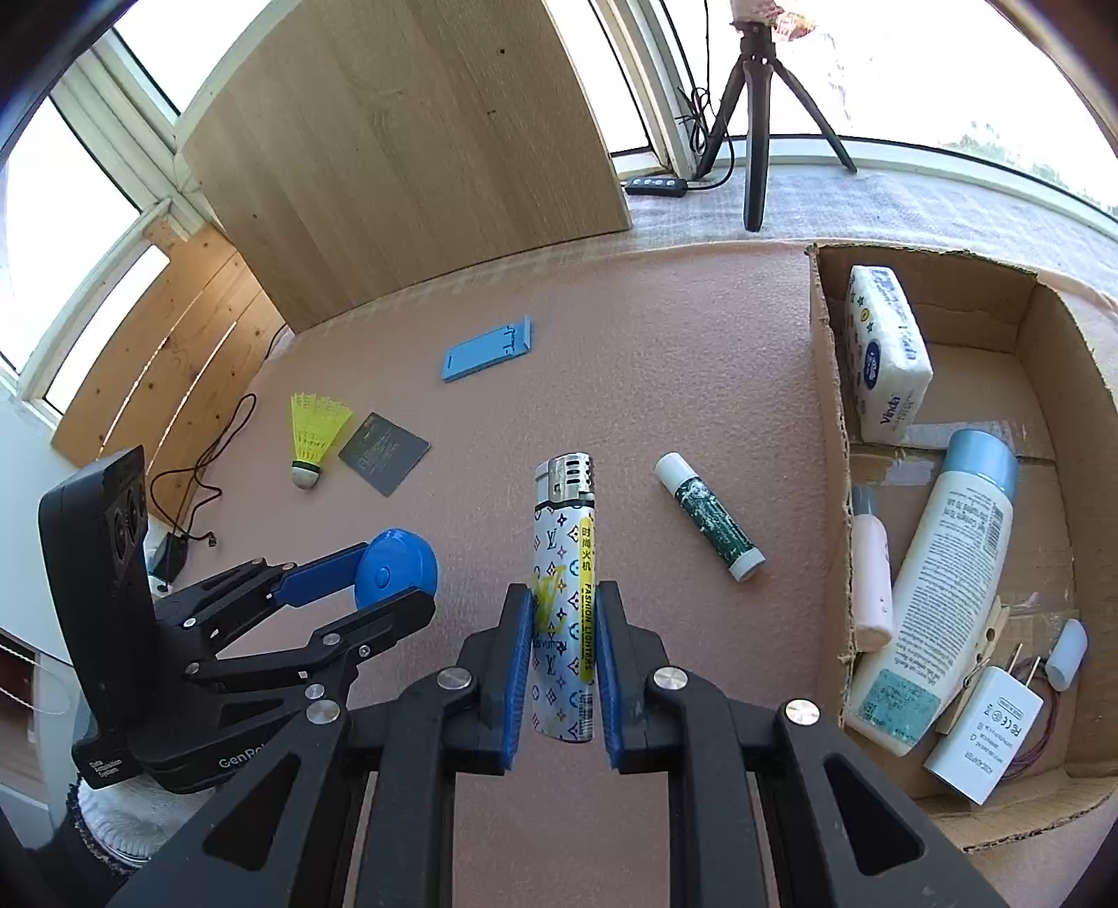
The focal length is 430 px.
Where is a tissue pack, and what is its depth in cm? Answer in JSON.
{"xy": [886, 353], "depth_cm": 13.3}
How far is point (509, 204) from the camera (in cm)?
35.4
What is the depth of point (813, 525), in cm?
17.5
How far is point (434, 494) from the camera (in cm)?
27.7
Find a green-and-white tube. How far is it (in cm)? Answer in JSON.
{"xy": [708, 515], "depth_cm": 18.4}
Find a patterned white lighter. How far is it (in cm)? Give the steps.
Location: (567, 594)
Endpoints: (534, 597), (593, 597)
Span in the image = 593 - 534 = 59 px
Real span ~ 1.6 cm
Distance = focal length * real span / span in the image = 430 * 1.6 / 59 = 11.7 cm
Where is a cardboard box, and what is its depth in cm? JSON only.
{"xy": [832, 392], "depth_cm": 14.2}
